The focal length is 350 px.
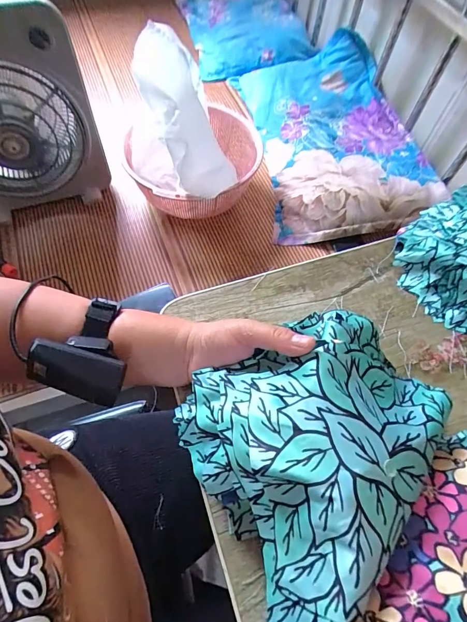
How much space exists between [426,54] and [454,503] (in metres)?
1.03

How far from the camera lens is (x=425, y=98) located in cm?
84.7

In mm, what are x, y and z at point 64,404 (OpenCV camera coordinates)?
(-300, 167, 623)

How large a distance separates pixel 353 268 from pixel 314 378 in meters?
0.20

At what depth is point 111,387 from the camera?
25.8cm

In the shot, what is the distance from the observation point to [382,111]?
0.94 metres

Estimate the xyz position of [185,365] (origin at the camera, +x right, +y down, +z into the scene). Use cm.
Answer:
(-4.1, 4.7, 30.4)

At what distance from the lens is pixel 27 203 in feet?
2.62

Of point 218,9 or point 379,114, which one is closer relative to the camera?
point 379,114

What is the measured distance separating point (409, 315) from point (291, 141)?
718 mm

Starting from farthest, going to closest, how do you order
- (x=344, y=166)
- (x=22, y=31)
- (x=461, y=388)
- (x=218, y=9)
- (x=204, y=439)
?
(x=218, y=9)
(x=344, y=166)
(x=22, y=31)
(x=461, y=388)
(x=204, y=439)

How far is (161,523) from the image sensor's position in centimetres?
39.3

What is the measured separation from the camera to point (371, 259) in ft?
1.32

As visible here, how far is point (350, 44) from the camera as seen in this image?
3.413 ft

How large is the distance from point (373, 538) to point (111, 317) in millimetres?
241

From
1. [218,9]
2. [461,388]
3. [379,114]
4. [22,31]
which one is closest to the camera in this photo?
[461,388]

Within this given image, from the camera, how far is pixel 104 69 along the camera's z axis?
107.6 centimetres

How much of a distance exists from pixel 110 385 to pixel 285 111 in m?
0.96

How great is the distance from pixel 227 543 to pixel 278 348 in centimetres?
15.6

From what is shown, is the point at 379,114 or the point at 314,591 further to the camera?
the point at 379,114

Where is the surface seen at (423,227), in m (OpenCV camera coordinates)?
(0.220, -0.097, 0.407)

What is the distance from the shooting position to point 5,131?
0.65 metres

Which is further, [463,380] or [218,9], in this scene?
[218,9]
